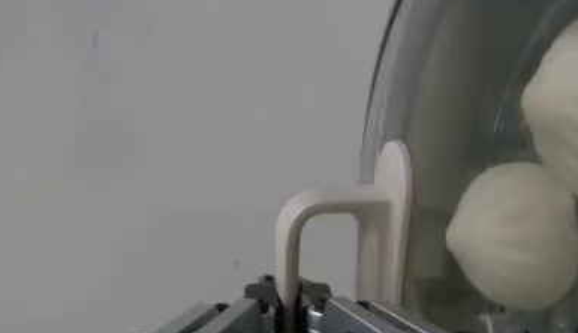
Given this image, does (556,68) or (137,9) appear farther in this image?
(137,9)

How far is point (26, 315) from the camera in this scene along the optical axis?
1.619ft

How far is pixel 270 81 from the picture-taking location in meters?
0.48

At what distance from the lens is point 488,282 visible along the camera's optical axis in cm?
25.4

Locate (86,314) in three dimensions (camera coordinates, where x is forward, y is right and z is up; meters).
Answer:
(0.498, -0.212, -0.154)

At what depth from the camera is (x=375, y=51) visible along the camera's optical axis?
48.5 centimetres

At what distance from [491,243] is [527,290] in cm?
2.7

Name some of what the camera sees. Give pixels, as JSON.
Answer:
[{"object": "round glass lid", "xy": [434, 72]}]

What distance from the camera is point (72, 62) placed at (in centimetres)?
46.6

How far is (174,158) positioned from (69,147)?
10.5cm

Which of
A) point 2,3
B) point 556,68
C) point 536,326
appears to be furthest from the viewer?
point 2,3

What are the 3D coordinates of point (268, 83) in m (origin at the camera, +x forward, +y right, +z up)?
(0.482, -0.021, 0.081)

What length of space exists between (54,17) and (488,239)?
1.399 feet

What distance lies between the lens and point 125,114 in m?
0.47

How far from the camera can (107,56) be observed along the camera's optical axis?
0.47 meters

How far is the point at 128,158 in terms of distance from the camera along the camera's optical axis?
48.1 centimetres

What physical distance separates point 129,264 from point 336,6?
328mm

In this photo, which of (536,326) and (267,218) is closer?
(536,326)
